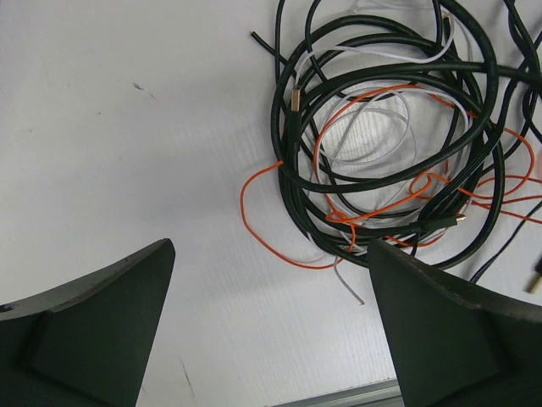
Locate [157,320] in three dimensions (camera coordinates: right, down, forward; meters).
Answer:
(-0.045, 0.044, 0.130)

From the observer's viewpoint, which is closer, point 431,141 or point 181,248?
point 431,141

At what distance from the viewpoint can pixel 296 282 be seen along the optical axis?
0.822 feet

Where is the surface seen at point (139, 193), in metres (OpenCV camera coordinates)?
(-0.095, -0.011, 0.236)

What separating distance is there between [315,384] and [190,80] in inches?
9.92

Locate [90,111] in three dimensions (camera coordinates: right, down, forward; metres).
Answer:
(-0.124, -0.066, 0.224)

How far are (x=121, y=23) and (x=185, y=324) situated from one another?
0.713 ft

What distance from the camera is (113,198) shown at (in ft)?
0.779

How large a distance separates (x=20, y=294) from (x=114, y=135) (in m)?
0.151

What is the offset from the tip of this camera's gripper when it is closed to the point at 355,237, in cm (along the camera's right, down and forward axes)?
(5.7, 0.2, 7.2)

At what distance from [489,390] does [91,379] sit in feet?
0.306

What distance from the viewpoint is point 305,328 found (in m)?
0.260

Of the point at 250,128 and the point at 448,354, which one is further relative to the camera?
the point at 250,128

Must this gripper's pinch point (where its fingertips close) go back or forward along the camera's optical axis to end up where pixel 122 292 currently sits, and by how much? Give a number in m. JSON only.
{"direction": "back", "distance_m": 0.049}

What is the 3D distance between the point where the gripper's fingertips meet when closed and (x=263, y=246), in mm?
95

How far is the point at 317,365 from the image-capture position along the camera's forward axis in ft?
0.878

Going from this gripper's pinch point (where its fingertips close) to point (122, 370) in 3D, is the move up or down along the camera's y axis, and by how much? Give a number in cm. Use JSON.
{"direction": "down", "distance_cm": 3.3}

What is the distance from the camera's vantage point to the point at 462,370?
0.076 metres

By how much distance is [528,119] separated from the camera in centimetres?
21.5

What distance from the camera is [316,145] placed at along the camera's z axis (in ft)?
0.721

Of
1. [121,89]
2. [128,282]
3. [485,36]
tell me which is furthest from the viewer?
[121,89]

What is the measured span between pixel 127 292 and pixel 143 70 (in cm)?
16.7

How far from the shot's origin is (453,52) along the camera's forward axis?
0.668ft

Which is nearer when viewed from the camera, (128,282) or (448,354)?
(448,354)

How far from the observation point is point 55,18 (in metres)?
0.211

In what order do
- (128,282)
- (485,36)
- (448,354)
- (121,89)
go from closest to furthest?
(448,354) → (128,282) → (485,36) → (121,89)
